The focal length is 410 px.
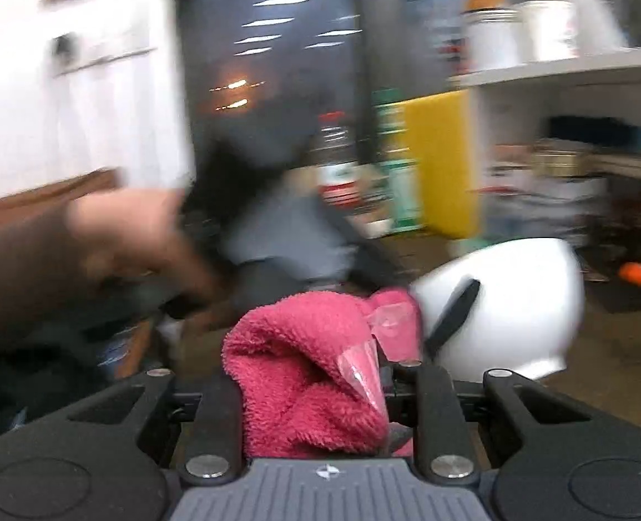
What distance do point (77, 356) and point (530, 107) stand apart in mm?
786

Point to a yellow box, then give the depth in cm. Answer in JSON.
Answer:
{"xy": [437, 170], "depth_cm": 59.3}

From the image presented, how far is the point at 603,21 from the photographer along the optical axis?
0.371 m

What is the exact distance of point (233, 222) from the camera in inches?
7.38

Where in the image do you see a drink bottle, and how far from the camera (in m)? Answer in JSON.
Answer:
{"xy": [339, 158], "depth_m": 0.778}

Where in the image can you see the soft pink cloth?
(306, 375)

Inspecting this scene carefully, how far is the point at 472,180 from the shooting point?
0.528 m

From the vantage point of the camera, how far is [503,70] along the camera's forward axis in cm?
41.4

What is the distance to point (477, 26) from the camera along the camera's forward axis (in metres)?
0.448

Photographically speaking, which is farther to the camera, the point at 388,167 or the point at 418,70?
the point at 418,70

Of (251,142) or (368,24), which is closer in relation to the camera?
(251,142)

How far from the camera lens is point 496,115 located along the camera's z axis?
1.647ft

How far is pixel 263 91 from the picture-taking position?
1.038 meters

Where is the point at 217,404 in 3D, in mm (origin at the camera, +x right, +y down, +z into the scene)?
(-21, 29, 78)

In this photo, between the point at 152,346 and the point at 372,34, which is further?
the point at 372,34

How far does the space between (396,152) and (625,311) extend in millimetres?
421

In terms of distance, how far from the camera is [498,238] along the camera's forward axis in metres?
0.491

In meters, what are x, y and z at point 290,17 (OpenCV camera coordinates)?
(-0.086, -0.666, 0.998)

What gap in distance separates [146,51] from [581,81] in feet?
2.914

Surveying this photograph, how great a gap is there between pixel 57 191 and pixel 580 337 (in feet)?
2.911
